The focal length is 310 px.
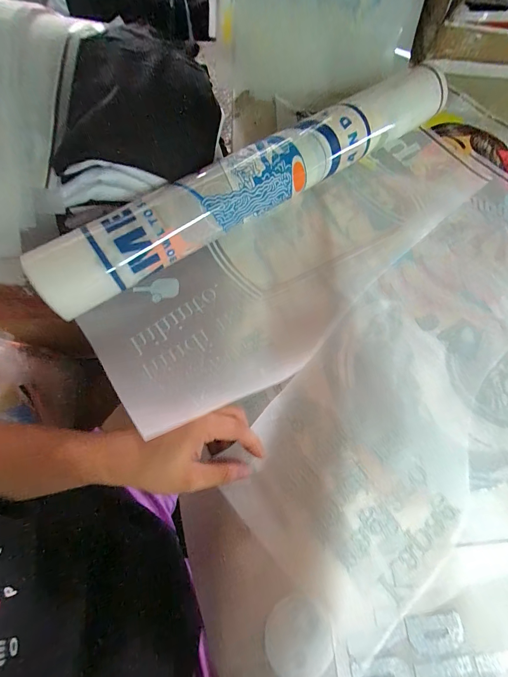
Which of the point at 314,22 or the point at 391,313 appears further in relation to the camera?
the point at 314,22

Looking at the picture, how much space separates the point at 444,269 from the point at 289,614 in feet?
1.35

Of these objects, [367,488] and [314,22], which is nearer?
[367,488]

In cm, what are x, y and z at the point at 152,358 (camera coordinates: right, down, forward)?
(-11.5, 2.2, 35.6)

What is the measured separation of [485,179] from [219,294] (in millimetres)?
426

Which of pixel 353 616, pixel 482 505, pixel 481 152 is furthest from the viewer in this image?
pixel 481 152

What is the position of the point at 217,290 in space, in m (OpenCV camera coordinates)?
(-0.046, -0.059, 0.389)

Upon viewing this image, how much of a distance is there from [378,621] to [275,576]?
98 millimetres

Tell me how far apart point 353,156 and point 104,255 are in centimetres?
34.7

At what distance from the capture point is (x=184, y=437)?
0.26 metres

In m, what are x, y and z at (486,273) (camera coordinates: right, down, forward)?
(0.295, -0.082, 0.398)

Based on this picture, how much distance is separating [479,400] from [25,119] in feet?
1.96

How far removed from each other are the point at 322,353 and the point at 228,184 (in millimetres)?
226

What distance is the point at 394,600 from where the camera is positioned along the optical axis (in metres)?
0.28

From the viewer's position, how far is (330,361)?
34.7cm

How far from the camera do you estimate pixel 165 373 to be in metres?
0.34

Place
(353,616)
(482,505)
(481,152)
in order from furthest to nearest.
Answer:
(481,152)
(482,505)
(353,616)

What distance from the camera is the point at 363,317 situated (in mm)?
375

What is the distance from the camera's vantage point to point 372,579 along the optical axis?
11.35 inches

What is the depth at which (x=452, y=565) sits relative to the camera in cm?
29.2

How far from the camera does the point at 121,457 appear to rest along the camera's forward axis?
0.871 feet

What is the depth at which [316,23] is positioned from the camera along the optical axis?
0.51 metres

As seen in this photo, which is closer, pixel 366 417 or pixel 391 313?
pixel 366 417
